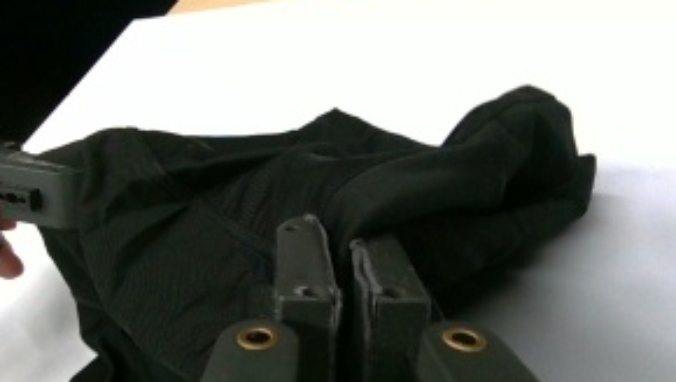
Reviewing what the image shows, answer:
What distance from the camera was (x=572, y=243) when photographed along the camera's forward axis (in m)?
0.179

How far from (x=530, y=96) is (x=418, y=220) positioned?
0.057 meters

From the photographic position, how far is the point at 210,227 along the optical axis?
17.6 centimetres

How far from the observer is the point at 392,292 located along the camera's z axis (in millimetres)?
79

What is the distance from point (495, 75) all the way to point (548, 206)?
96 mm

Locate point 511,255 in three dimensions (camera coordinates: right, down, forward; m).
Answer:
(0.061, 0.023, 0.187)

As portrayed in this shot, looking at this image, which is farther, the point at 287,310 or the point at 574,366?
the point at 574,366

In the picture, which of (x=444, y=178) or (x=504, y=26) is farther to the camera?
(x=504, y=26)

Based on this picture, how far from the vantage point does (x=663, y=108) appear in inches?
7.84

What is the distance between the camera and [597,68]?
225 millimetres

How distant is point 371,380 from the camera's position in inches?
3.07

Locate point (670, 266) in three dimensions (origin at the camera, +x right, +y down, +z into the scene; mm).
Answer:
(98, 23, 161)

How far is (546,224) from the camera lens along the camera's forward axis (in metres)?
0.174

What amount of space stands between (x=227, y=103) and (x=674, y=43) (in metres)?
0.254

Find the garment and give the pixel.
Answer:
[276,220]

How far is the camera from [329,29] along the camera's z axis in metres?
0.357

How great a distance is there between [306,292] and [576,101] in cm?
17.9

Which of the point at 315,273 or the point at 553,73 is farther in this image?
the point at 553,73
